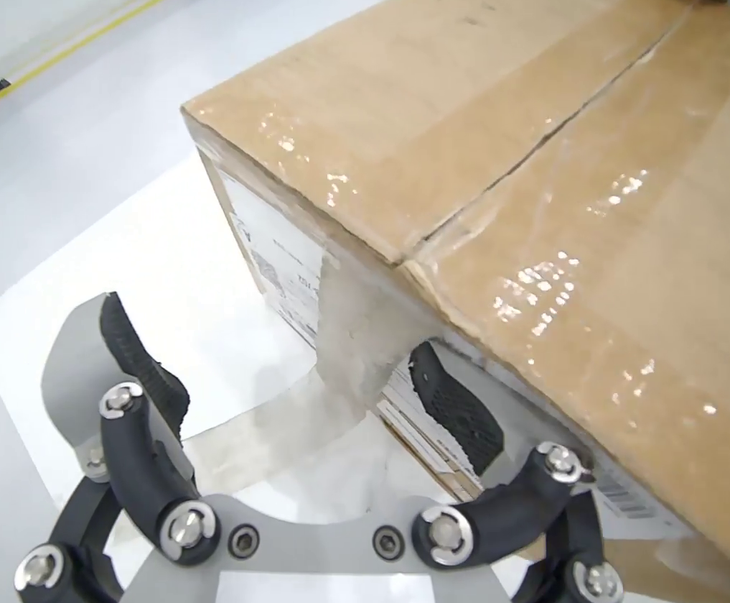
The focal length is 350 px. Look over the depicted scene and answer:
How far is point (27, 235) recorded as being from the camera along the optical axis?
1112 millimetres

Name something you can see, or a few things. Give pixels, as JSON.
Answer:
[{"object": "white label", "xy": [275, 263]}]

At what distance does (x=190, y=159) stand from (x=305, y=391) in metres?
0.288

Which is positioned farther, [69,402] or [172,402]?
[172,402]

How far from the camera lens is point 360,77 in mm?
148

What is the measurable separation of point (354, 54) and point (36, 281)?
0.347m

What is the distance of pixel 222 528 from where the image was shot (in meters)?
0.057

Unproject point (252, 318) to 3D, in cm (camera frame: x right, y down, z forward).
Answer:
(-9.2, 1.4, 27.3)

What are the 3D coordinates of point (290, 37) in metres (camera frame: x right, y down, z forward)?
(-0.371, -1.344, 1.672)

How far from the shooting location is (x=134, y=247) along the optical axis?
0.984ft

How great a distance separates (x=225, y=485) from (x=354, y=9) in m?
2.301

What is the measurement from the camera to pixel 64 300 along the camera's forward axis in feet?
0.891

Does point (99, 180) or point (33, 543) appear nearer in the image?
point (33, 543)

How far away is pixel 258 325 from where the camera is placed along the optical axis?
0.271 m

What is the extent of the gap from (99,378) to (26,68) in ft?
9.470

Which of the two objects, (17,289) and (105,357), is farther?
(17,289)

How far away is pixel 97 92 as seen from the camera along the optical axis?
4.969 ft

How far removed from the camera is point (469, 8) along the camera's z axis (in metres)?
0.181
